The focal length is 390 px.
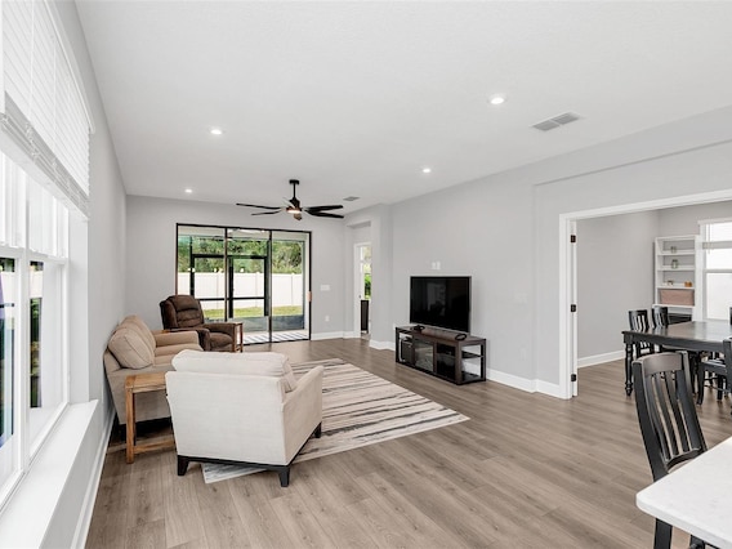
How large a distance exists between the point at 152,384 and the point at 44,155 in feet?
6.79

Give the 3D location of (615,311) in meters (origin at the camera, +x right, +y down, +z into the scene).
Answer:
(4.17, 0.61, 6.47)

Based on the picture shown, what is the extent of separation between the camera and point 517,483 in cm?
263

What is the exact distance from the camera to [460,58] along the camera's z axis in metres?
2.43

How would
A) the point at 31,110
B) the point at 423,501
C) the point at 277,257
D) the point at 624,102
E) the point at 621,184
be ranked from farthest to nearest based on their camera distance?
the point at 277,257, the point at 621,184, the point at 624,102, the point at 423,501, the point at 31,110

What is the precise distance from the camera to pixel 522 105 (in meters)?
3.11

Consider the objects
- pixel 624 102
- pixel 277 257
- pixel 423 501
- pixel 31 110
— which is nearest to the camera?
pixel 31 110

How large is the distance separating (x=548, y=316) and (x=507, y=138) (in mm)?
2176

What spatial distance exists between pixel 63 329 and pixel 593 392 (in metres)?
5.31

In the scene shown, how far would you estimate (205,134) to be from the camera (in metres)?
3.71

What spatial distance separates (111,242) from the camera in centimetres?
367

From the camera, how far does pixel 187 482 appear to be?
2.62 meters

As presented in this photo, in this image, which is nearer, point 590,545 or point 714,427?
point 590,545

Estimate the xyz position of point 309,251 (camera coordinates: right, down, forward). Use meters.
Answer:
(-1.22, -0.49, 8.39)

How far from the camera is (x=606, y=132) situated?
3.69m

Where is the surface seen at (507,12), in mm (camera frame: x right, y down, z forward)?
(732, -1361, 2004)

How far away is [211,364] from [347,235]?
21.1ft

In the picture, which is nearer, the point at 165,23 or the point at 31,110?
the point at 31,110

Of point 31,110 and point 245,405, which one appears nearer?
point 31,110

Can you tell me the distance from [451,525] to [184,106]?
11.5 feet

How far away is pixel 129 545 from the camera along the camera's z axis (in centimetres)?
199

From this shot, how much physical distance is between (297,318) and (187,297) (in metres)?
2.66

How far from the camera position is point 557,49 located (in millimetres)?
2354
